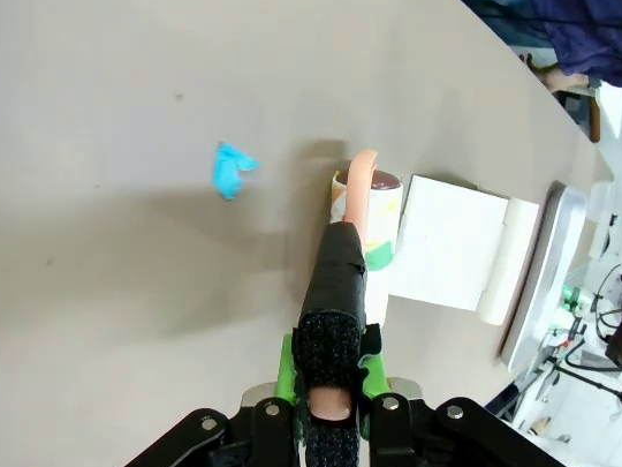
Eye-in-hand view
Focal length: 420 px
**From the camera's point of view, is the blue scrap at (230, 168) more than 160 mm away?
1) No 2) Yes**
2)

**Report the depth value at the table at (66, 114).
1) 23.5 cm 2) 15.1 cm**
2)

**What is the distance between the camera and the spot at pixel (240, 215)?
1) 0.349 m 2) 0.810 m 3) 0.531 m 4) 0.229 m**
4)

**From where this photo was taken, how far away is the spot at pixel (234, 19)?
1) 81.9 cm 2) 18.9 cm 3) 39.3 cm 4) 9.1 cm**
2)

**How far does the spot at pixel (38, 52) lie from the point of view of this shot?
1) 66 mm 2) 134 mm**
2)

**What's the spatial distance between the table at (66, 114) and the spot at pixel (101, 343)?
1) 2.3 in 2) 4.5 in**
2)

